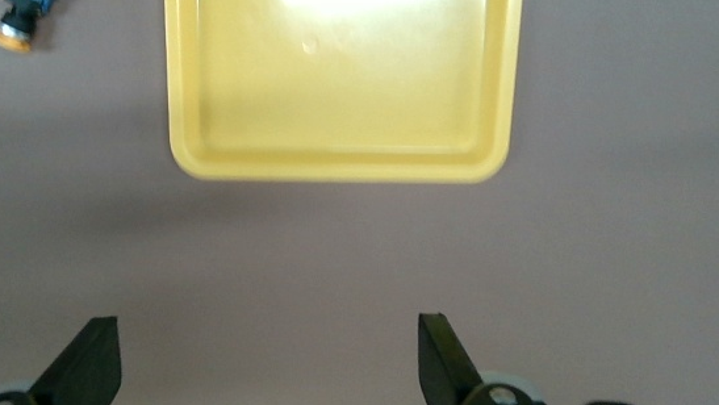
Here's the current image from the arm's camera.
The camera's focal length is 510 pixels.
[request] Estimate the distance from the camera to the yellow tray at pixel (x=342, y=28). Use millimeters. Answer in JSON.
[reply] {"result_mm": 500}
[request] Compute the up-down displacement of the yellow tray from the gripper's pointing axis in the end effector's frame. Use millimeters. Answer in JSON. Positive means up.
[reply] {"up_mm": 128}
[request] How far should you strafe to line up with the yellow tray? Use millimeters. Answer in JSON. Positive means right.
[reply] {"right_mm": 53}
